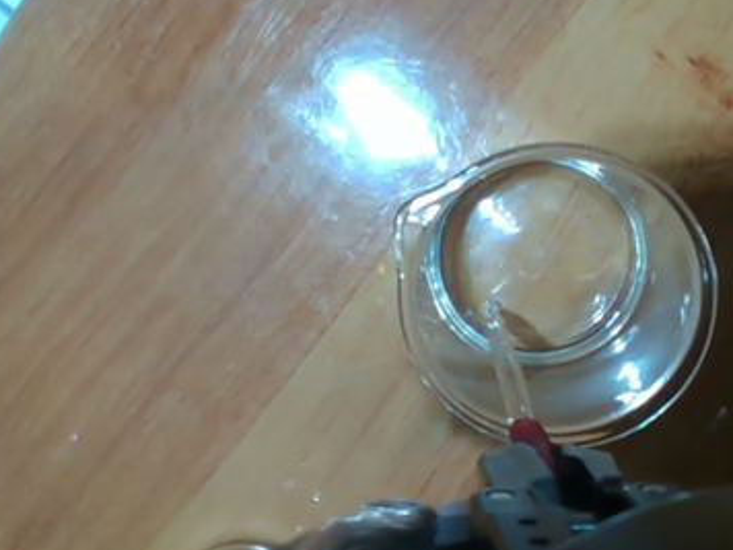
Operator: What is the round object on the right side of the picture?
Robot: A clear glass beaker
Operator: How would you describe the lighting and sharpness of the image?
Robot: Bright glare on the surface, slightly blurry
Operator: Can you tell if pixel (690, 293) is more than 6 inches away from the camera? (Y/N)
Robot: Y
Operator: Checking: how far is the point at (664, 270) from my camera right now? I need it in inches. Reply in plain English.
Robot: The camera is 12.4 inches from the point at (664, 270).
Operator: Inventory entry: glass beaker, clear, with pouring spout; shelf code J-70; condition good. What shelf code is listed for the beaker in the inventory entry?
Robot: J-70
Operator: Distance of pixel (711, 13) from the lens? I need it in inches. Reply in plain English.
Robot: Approximately 12.6 inches.
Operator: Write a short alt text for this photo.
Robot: A gripper holds a clear-tipped tool over a glass beaker on a wooden surface.
Operator: Camera-to-pixel (258, 536) range? I need it in inches. Reply in plain English.
Robot: 14.3 inches from the camera.
